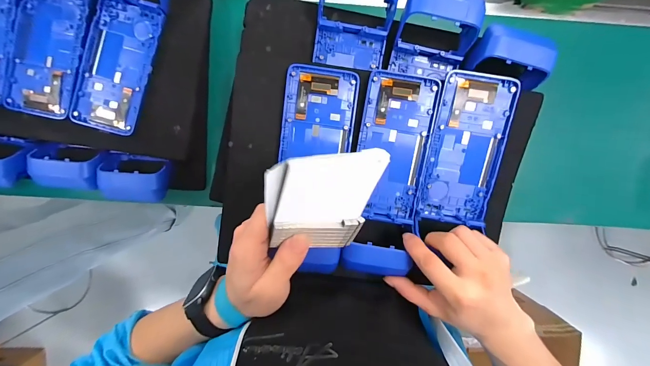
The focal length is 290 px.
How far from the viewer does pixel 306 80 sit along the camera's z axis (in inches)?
12.91

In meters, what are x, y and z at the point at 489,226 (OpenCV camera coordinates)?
(0.215, 0.057, 0.383)

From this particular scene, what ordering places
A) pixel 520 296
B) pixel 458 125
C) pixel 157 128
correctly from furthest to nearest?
pixel 520 296 > pixel 157 128 > pixel 458 125

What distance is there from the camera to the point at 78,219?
0.77m

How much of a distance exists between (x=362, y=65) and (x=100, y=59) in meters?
0.34

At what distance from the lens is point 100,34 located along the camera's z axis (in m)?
0.38

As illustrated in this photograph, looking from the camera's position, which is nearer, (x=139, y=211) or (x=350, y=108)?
(x=350, y=108)

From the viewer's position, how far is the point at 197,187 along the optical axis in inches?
16.68

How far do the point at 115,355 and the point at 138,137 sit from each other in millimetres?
253

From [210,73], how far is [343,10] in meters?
0.21

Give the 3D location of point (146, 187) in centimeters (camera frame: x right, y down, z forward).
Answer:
(-23.2, 0.6, 38.1)

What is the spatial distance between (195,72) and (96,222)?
2.226 ft

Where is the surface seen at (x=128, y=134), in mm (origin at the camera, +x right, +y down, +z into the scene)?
(-252, -62, 376)

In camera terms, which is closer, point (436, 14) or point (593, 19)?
point (436, 14)

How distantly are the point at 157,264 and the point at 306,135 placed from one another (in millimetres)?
1364

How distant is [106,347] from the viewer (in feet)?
1.02

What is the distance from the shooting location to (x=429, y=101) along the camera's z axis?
33.2cm

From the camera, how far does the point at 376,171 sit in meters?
0.23

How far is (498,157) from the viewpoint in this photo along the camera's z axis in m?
0.34

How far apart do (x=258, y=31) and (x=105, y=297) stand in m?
1.45

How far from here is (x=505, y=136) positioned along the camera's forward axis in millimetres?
330

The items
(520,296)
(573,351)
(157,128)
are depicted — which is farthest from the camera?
(520,296)
